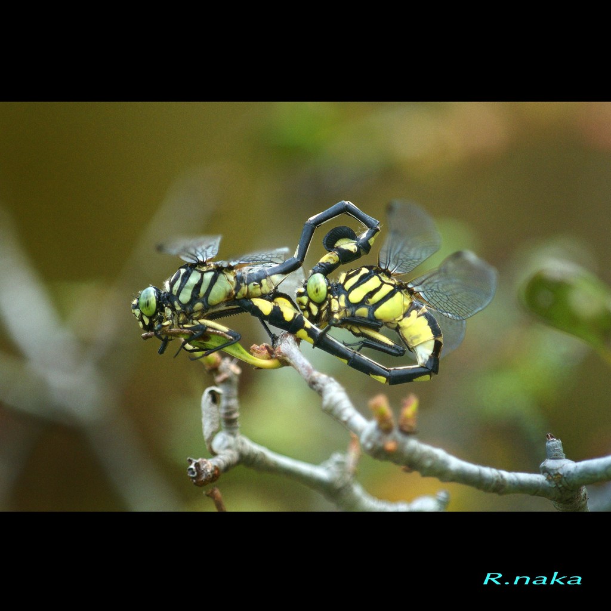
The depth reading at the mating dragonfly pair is 0.193 m.
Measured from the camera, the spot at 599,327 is 0.200 m away.
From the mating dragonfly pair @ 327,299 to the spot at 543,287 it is 0.049 m.
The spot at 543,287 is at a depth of 0.202 m.
